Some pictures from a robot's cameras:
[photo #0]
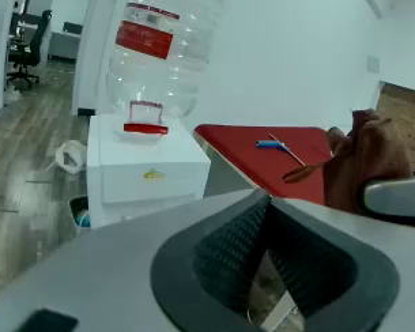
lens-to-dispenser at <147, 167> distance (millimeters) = 492
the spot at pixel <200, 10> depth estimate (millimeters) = 369
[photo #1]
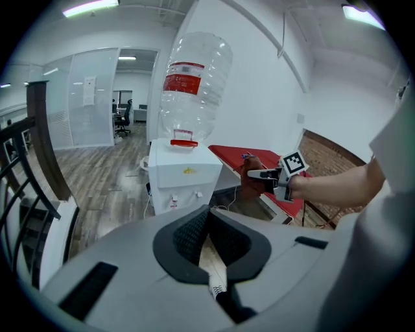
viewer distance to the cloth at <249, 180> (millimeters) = 347
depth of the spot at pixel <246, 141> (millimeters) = 1103
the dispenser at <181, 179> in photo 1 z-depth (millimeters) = 370
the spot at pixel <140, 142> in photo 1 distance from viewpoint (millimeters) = 2387
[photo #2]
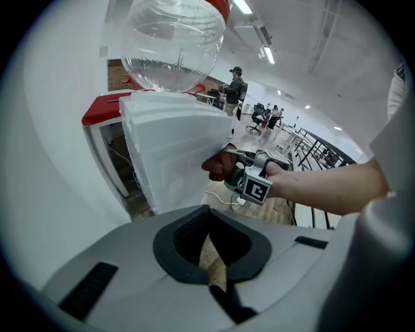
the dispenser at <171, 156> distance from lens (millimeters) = 203
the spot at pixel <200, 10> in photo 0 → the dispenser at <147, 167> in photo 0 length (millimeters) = 375
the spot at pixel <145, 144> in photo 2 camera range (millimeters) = 141
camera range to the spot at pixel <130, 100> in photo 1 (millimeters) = 2447
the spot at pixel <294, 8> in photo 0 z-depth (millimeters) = 874
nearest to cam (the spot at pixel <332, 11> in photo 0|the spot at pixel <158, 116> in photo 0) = spot at pixel <158, 116> in photo 0
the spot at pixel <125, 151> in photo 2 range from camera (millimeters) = 1125
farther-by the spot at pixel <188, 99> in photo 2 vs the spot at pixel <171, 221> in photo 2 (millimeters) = 143
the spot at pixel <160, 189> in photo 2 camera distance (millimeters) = 229
